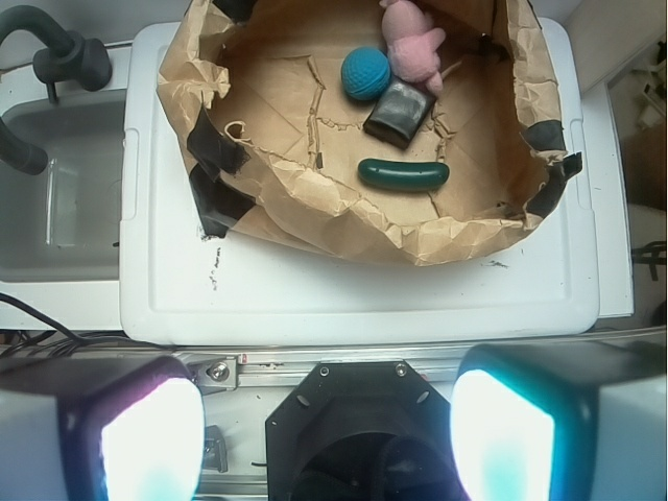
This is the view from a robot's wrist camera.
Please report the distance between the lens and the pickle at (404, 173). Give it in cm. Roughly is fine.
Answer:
28 centimetres.
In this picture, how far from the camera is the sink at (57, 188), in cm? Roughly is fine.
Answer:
33 centimetres.
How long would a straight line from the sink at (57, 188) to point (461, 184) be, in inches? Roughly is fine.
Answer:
15 inches.
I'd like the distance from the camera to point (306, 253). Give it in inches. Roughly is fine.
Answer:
12 inches.
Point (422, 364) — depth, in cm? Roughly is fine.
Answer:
28 centimetres.
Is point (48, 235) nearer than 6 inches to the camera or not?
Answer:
Nope.
